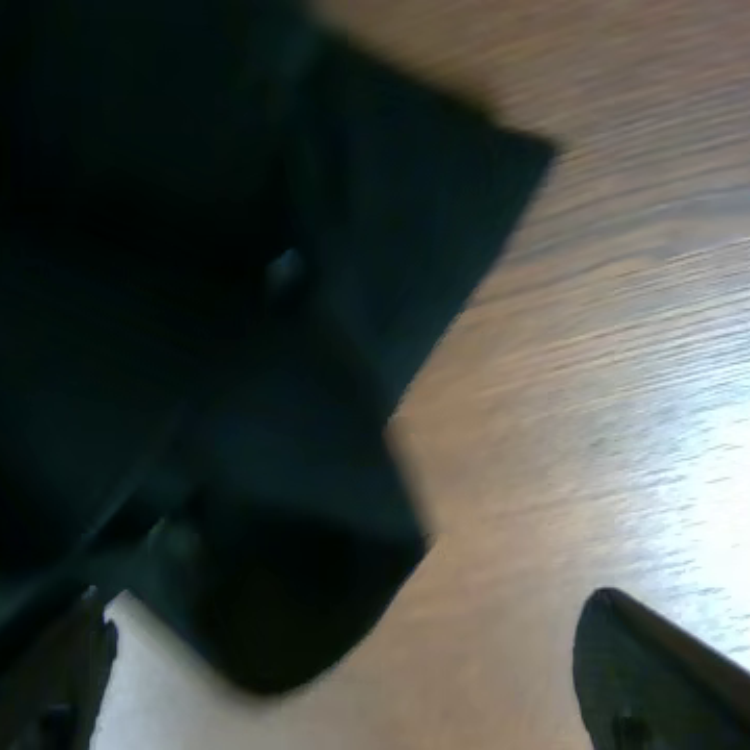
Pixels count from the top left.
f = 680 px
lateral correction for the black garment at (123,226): 6.8 centimeters left
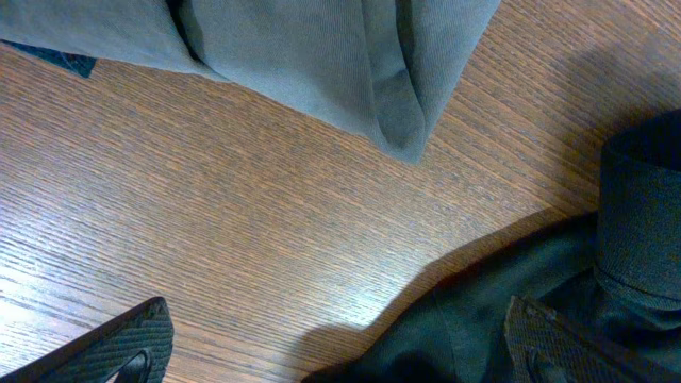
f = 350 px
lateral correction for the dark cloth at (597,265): 13.9 centimeters right
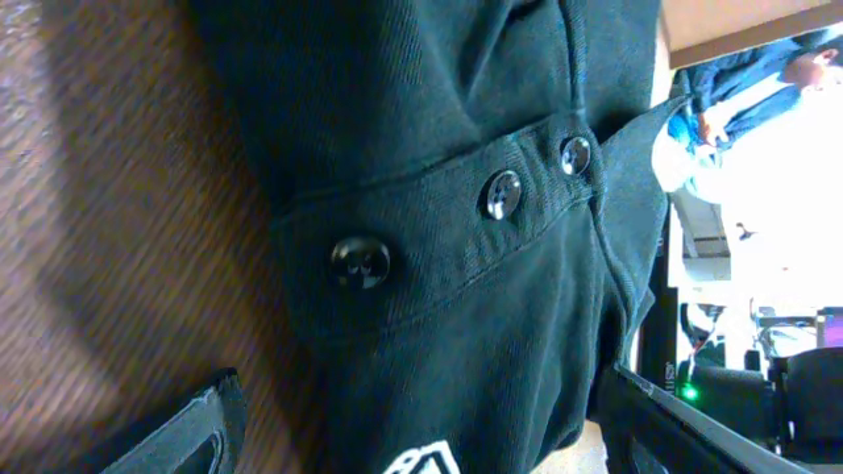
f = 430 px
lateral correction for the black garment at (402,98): 0.3 centimeters left
